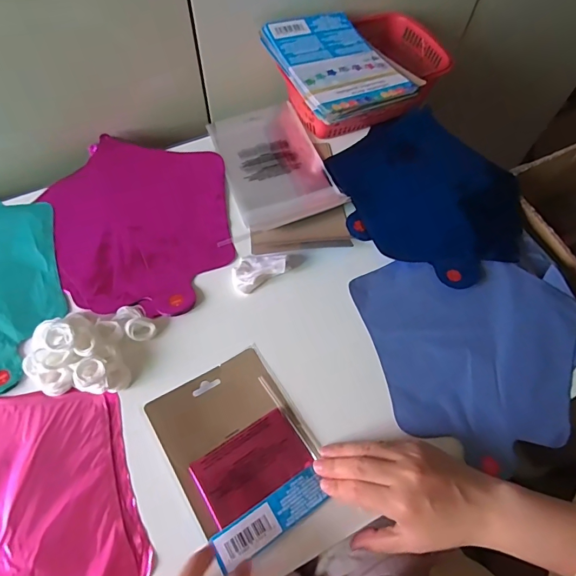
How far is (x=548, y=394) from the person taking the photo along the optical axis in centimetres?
40.6

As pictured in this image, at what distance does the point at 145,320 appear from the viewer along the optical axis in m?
0.42

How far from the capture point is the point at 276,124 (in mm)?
612

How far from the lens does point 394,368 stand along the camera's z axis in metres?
0.41

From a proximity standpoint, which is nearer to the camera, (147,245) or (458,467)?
(458,467)

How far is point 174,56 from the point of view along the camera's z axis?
0.69m

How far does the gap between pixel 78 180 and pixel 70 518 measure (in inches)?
14.89

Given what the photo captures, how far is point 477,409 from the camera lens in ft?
1.30

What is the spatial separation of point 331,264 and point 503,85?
1.03 meters

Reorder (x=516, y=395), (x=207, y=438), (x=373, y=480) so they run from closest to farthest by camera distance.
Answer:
(x=373, y=480) → (x=207, y=438) → (x=516, y=395)

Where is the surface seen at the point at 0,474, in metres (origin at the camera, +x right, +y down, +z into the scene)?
(-0.248, 0.160, 0.356)

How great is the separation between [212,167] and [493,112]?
1.05 meters

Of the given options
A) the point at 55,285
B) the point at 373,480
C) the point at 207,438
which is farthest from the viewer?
the point at 55,285

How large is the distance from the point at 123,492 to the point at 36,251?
0.28 metres

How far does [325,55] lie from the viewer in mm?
497

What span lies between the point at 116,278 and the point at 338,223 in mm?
262

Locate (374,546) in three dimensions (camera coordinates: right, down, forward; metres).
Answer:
(0.070, 0.210, 0.342)

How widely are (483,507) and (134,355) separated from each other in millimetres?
329

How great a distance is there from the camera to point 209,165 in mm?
524

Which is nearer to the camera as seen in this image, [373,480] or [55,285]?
[373,480]

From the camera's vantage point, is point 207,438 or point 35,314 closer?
point 207,438

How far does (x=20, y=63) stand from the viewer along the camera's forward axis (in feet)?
1.98

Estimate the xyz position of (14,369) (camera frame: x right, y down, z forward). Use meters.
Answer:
(-0.269, 0.079, 0.401)
